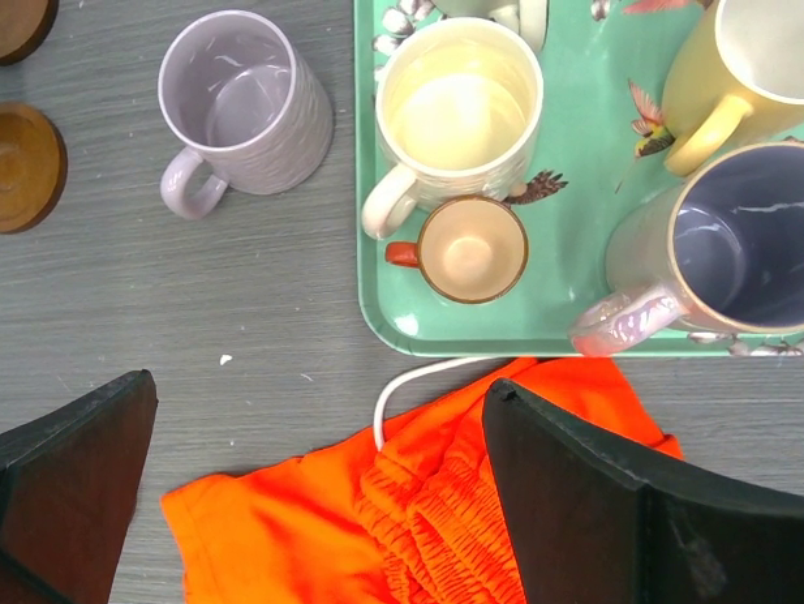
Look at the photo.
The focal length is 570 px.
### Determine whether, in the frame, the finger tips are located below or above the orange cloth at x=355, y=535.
Above

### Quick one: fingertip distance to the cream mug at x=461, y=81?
Approximately 31 cm

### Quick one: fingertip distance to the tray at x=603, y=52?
Approximately 35 cm

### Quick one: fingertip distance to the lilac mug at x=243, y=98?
Approximately 34 cm

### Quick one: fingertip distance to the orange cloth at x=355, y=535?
Approximately 27 cm

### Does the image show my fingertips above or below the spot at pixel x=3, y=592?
Above

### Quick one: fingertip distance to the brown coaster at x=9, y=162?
Approximately 44 cm

